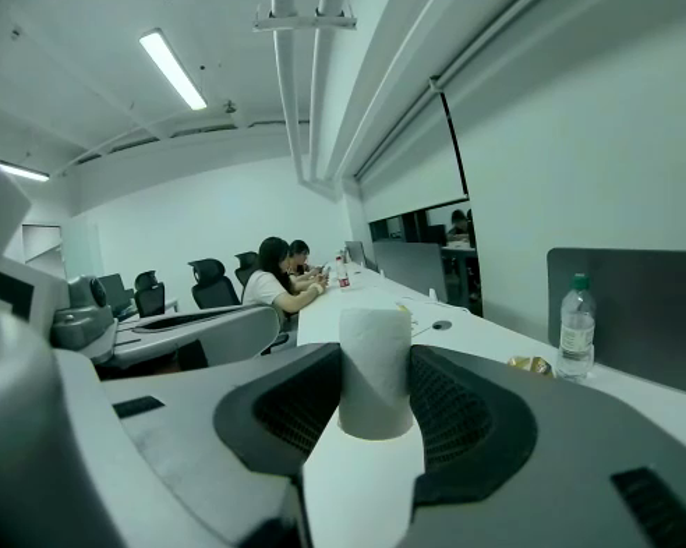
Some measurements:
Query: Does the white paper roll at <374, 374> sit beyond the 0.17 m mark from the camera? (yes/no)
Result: No
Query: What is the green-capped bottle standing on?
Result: The white desk
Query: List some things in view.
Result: People, office chairs, monitors, desks, bottles, ceiling lights
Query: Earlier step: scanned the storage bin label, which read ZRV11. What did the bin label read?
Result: ZRV11
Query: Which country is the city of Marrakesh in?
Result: Morocco
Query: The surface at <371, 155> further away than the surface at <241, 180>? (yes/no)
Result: No
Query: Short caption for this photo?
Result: Gripper holding a white roll in an office
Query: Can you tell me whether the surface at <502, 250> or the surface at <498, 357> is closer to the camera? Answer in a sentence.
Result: The surface at <498, 357> sits closer.
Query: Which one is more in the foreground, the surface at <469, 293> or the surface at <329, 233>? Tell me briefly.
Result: Going with the surface at <469, 293>.
